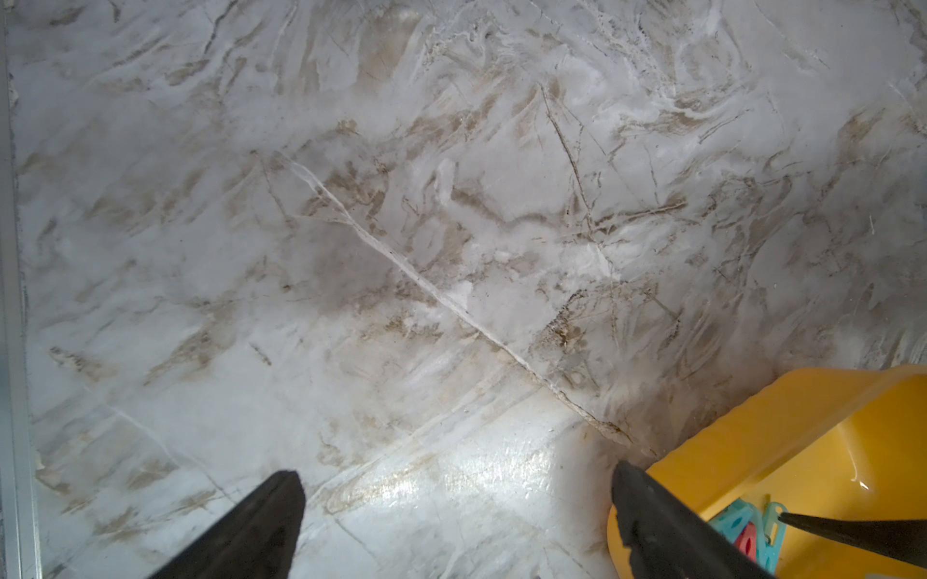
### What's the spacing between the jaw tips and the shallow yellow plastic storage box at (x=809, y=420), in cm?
24.3 centimetres.

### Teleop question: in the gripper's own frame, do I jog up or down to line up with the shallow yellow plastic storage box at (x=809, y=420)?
Down.

